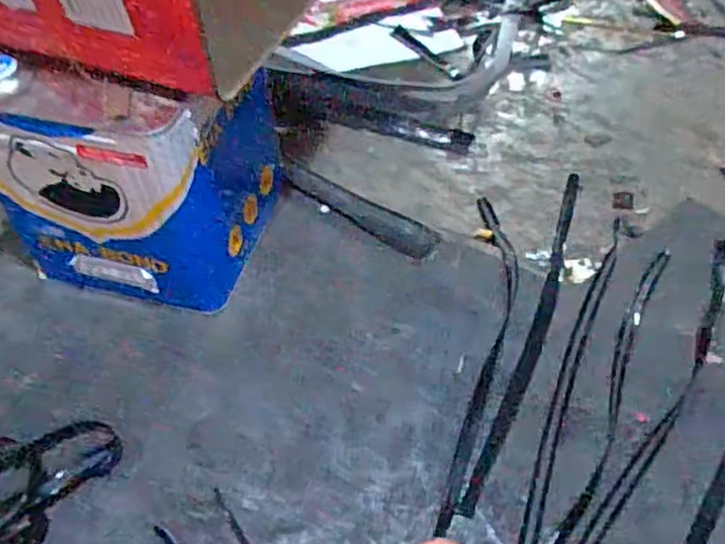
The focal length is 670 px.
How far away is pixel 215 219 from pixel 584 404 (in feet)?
1.434

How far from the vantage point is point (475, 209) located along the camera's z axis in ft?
2.817

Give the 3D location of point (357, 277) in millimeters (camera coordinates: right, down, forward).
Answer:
(-6, 6, 768)

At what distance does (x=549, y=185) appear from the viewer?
89.6 centimetres

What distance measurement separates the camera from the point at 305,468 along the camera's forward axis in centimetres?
63.4

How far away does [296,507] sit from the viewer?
0.612 metres

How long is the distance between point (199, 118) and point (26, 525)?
38.7cm

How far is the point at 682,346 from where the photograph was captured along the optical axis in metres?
0.720

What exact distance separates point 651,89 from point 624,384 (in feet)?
1.797

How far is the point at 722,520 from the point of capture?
61.1cm

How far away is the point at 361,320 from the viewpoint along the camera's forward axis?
2.421 feet

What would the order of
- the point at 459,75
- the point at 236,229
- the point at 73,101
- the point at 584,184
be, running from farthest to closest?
1. the point at 459,75
2. the point at 584,184
3. the point at 236,229
4. the point at 73,101

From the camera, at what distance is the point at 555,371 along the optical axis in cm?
69.8

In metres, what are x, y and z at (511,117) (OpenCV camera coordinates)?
(0.219, -0.227, 0.986)

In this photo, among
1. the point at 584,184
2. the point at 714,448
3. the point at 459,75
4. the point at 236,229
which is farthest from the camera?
the point at 459,75

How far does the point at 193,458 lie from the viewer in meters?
0.639

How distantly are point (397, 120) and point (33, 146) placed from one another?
511mm

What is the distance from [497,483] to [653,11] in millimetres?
901

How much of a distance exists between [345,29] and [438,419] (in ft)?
2.248

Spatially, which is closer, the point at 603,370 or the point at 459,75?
the point at 603,370

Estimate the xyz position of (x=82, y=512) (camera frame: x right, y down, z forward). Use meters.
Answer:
(-0.249, 0.213, 0.595)

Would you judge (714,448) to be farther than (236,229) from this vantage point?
No
